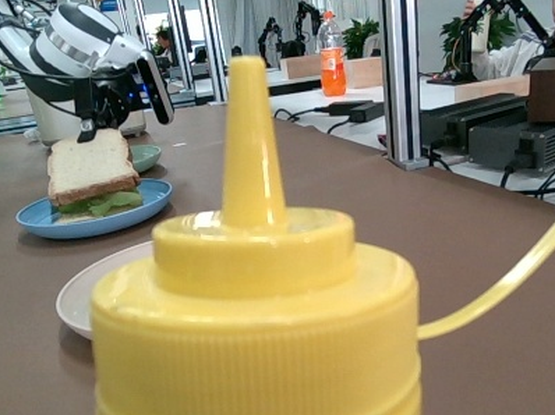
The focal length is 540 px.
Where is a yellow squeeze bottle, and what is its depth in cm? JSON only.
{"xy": [257, 357], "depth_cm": 7.5}
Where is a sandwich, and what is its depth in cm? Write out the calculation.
Location: (92, 176)
Edge pixels: (48, 187), (131, 165)
Size in pixels = sqrt((131 - 48)^2 + (187 - 165)^2) = 86 px
Actual size ≈ 10.8 cm
Depth = focal length * actual size / size in pixels = 540 * 10.8 / 86 = 67.8 cm
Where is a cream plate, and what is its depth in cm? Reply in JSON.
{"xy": [74, 300], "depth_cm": 45.2}
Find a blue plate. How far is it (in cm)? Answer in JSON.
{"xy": [36, 217], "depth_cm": 70.4}
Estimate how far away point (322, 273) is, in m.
0.08
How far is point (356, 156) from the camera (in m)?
0.89
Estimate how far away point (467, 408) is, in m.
0.30
